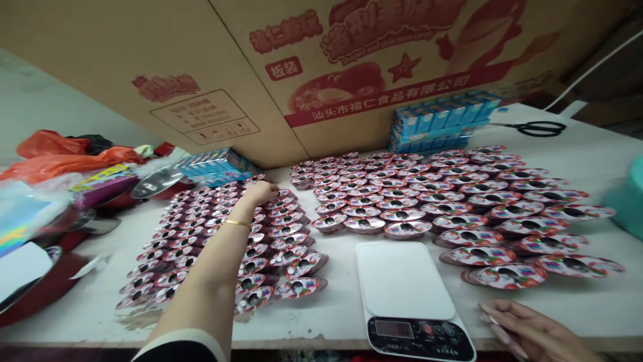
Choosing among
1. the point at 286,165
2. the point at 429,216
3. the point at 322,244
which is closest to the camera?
the point at 429,216

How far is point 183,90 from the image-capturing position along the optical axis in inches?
14.06

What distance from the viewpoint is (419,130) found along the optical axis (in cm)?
42.9

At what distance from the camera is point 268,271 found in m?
0.37

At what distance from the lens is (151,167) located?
2.718ft

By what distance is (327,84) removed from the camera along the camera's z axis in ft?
1.20

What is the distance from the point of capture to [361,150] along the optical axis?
2.017 feet

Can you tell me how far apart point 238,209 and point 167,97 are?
1.281ft

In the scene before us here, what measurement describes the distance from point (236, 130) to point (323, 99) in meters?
0.29

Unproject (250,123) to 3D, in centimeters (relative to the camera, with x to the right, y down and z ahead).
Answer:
(-20.3, -22.4, 46.3)

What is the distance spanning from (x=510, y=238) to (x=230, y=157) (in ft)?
2.49

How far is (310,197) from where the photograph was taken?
54.8 cm

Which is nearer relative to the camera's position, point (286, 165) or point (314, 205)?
point (314, 205)

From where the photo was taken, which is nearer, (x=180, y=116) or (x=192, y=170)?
(x=180, y=116)

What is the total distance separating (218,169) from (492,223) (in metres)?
0.78

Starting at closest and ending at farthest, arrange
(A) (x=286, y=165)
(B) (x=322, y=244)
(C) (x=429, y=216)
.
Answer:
(C) (x=429, y=216) < (B) (x=322, y=244) < (A) (x=286, y=165)

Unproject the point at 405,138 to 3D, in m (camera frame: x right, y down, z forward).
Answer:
(0.250, -0.161, 0.454)

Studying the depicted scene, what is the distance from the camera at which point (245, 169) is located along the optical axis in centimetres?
60.2

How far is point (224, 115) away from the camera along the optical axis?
433 millimetres

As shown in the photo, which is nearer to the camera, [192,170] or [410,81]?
[410,81]

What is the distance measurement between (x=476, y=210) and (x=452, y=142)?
282 mm

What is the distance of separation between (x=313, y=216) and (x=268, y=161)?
357mm

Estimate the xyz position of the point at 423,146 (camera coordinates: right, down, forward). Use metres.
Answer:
(0.327, -0.146, 0.495)
